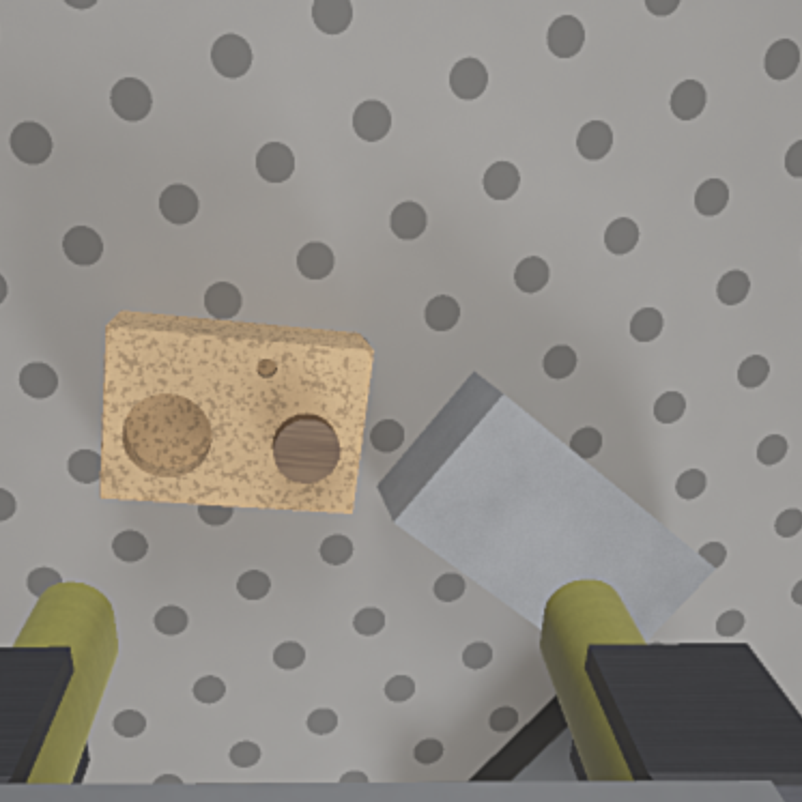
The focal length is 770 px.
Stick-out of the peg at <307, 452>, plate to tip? around 0.7 cm
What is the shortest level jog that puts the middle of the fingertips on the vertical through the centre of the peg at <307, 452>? around 0.9 cm
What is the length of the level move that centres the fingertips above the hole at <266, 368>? around 2.0 cm
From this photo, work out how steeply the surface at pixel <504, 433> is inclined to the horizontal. around 0 deg
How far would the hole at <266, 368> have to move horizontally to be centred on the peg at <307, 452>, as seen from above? around 2.9 cm
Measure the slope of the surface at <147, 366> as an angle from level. around 0 deg
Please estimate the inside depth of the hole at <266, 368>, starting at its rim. around 0.5 cm
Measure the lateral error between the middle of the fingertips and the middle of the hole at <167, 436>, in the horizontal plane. around 3.9 cm
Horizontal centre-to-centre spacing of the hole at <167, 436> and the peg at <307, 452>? around 4.5 cm
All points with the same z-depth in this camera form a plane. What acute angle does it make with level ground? around 19 deg
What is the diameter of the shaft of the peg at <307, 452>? around 2.2 cm
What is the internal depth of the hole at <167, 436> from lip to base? around 0.9 cm
